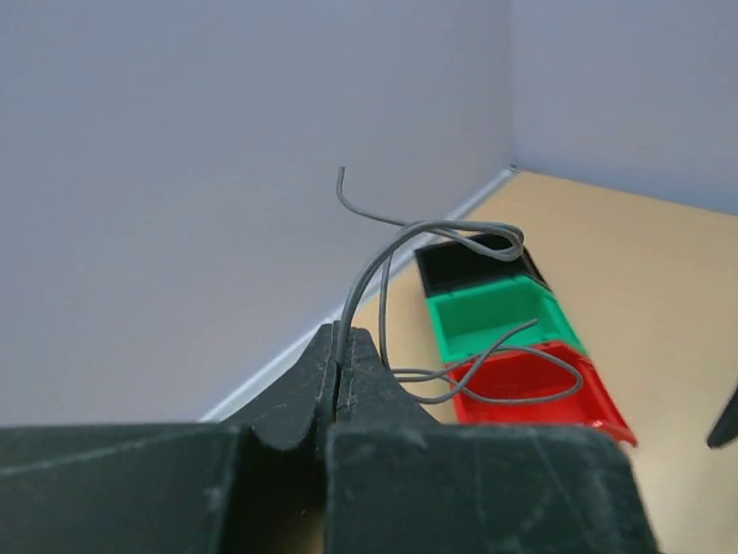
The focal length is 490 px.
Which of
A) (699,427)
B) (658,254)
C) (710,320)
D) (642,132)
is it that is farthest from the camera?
(642,132)

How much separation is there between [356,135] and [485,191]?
1.235ft

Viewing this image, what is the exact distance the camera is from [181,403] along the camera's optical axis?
2.215 feet

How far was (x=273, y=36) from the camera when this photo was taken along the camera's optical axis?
1.898ft

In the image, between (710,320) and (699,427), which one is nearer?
(699,427)

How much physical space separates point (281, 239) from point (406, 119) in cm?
28.7

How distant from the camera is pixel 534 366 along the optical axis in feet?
1.913

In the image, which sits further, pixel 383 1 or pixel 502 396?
pixel 383 1

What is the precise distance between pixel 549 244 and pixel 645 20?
14.25 inches

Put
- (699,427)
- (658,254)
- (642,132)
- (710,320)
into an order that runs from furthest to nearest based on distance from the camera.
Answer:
1. (642,132)
2. (658,254)
3. (710,320)
4. (699,427)

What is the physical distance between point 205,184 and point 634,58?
69.0 centimetres

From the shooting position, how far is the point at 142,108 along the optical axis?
506 millimetres

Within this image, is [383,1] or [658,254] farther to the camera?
[658,254]

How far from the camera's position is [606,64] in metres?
0.807

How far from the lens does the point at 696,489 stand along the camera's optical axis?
48.8cm

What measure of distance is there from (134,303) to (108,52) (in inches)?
10.86

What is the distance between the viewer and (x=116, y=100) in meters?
0.487

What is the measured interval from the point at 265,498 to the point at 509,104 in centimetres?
103.5

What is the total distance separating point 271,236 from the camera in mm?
684

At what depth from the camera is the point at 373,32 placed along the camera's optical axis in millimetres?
679

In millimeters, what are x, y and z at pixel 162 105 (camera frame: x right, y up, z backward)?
(-224, 185, -520)

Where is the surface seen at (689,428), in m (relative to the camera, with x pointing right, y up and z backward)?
(0.357, -0.169, -0.535)

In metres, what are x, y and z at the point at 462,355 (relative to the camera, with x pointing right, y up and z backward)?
(0.114, -0.096, -0.590)
